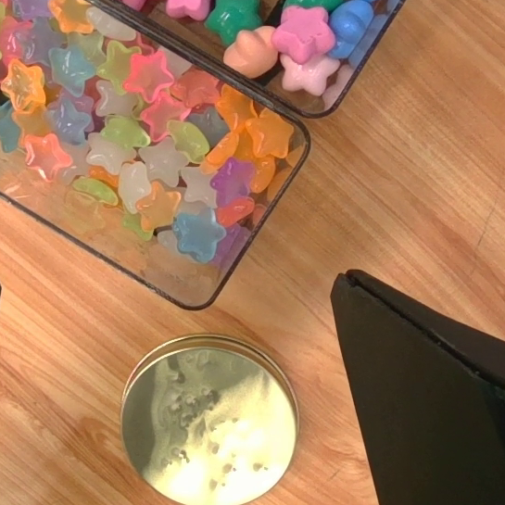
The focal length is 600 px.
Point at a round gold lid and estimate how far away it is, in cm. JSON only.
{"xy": [210, 422], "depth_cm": 27.7}
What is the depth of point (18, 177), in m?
0.26
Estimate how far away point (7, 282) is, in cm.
29.1
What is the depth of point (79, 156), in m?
0.26
